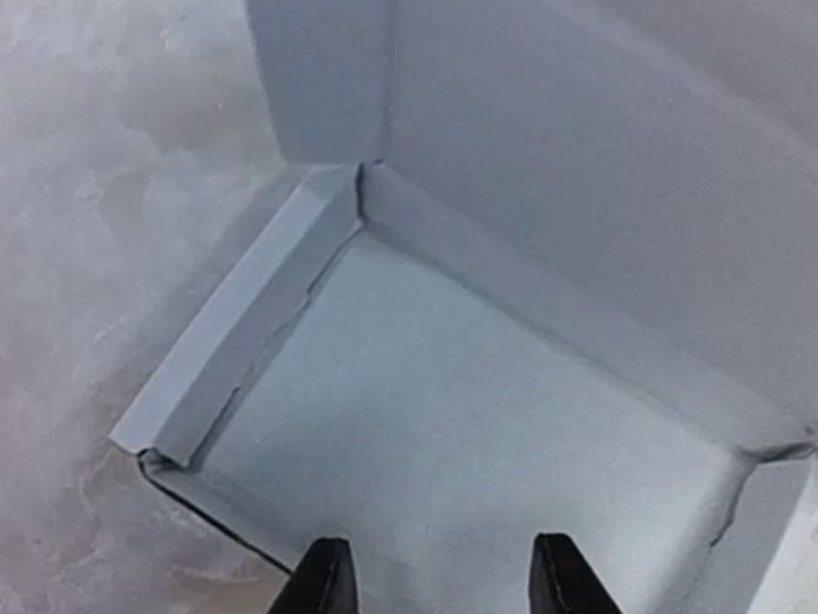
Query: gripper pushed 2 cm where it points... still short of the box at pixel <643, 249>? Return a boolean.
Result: True
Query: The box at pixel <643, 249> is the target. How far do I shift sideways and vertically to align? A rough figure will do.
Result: Right by 4 cm; up by 3 cm
